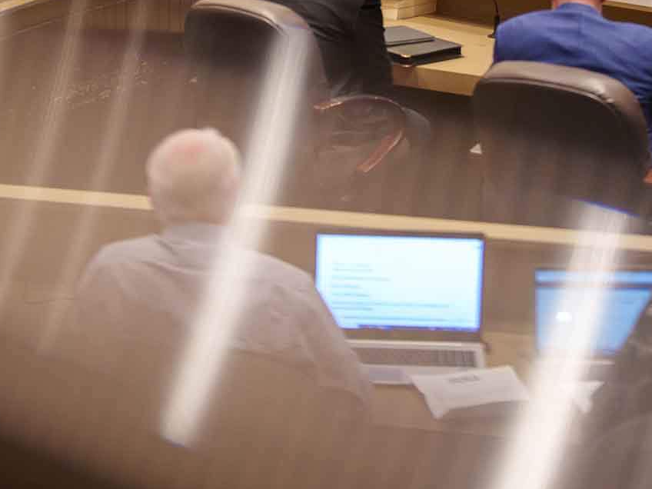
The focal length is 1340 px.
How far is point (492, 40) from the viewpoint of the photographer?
428 centimetres

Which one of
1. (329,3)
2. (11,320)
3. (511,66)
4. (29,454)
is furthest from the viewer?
(329,3)

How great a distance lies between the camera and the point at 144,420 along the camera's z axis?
1978 millimetres

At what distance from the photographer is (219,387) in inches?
77.9

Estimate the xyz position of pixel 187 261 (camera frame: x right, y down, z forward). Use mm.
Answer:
(-221, 28, 2140)

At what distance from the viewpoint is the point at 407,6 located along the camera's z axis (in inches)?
174

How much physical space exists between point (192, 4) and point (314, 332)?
1.97 m

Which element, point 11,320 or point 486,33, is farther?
point 486,33

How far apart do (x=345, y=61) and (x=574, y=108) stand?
86cm

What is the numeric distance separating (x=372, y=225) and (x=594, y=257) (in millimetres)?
405

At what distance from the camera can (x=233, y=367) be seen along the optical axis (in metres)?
1.99

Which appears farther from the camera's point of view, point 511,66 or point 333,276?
point 511,66

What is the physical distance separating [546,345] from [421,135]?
53.9 inches

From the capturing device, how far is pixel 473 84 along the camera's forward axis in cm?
387

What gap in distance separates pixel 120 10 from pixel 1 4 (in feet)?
1.56

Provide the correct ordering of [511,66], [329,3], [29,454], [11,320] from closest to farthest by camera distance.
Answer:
[29,454]
[11,320]
[511,66]
[329,3]

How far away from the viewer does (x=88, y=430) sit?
1.98 metres

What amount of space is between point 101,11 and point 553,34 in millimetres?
1288

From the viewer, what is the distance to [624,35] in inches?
129

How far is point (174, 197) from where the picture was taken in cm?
221

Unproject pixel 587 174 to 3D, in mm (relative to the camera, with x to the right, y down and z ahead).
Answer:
(581, -155, 2973)

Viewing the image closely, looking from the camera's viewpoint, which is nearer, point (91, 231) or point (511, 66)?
point (91, 231)

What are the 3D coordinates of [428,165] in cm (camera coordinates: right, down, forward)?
(30, -23, 390)
